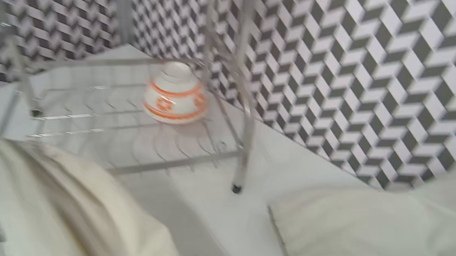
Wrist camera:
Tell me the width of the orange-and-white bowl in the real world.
about 10.0 centimeters
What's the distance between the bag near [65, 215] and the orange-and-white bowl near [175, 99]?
about 28.3 centimeters
